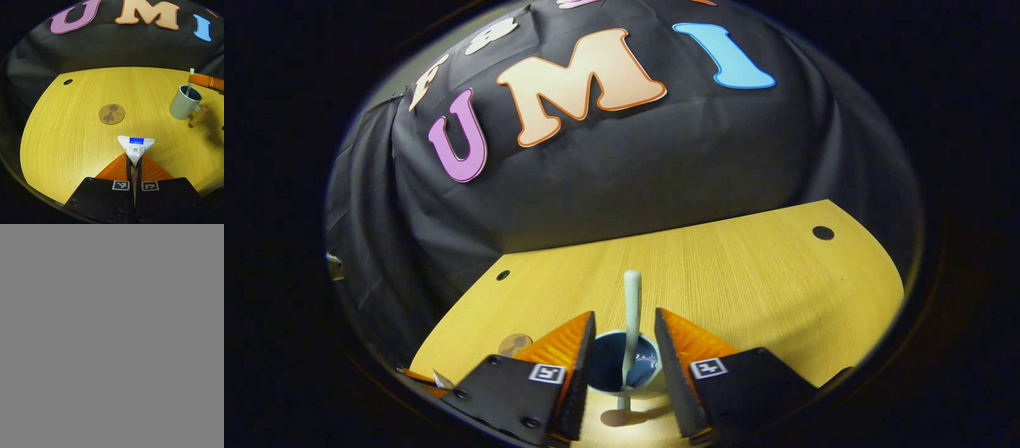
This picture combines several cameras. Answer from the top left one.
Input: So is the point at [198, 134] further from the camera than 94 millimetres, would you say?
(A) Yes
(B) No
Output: A
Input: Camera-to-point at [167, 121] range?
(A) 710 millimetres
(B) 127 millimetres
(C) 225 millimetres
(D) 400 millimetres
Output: C
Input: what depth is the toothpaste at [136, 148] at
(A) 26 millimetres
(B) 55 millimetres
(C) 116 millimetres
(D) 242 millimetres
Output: C
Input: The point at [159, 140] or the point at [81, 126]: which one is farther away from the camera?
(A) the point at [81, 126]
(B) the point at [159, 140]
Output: A
